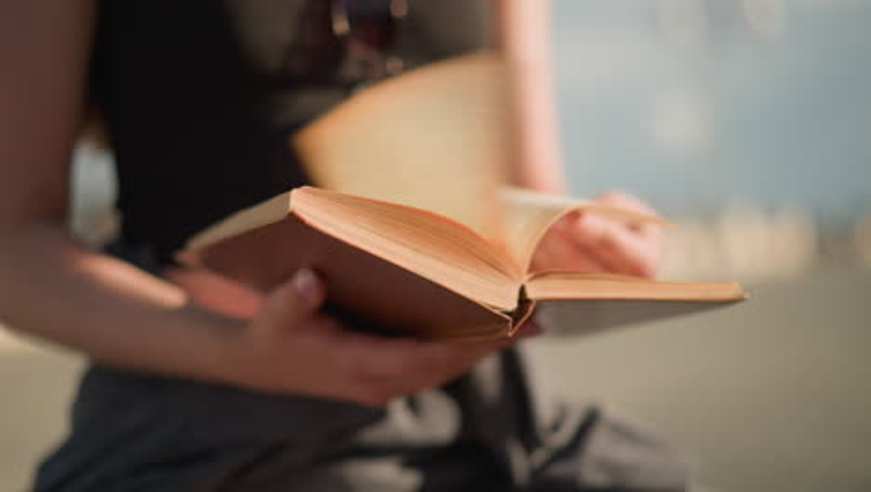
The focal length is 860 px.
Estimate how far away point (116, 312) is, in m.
0.613
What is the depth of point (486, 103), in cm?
52.9
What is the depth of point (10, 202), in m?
0.613
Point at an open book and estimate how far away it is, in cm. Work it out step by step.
Location: (430, 265)
Opposite edges: (196, 237), (737, 299)
Size in pixels = sqrt((737 - 196)^2 + (299 - 237)^2) = 545 px
Physical size: about 28.0 cm
Distance = focal length * physical size / size in pixels = 860 * 28.0 / 545 = 44.2 cm
